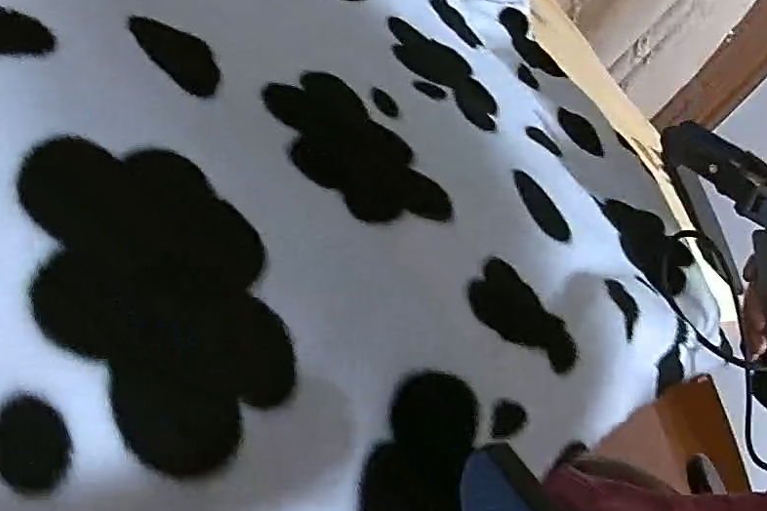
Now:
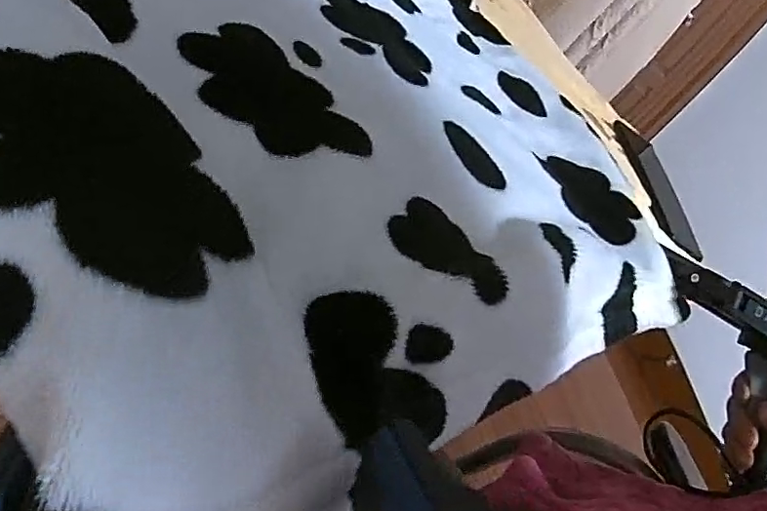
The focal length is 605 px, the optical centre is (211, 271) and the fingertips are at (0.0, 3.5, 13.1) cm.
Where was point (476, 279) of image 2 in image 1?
[550, 348]
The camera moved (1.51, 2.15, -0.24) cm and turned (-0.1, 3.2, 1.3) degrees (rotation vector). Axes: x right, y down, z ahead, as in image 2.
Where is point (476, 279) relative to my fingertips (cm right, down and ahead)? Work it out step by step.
In image 1: (550, 348)
Lens distortion: too large to triangulate
Depth ≈ 20.2 cm
Right of the camera ≈ 9.5 cm
Down from the camera ≈ 0.3 cm
From the fingertips = (right, down, depth) - fingertips = (9.5, 0.3, 20.2) - (0.0, 3.5, 13.1) = (9.5, -3.2, 7.1) cm
Between the fingers? no
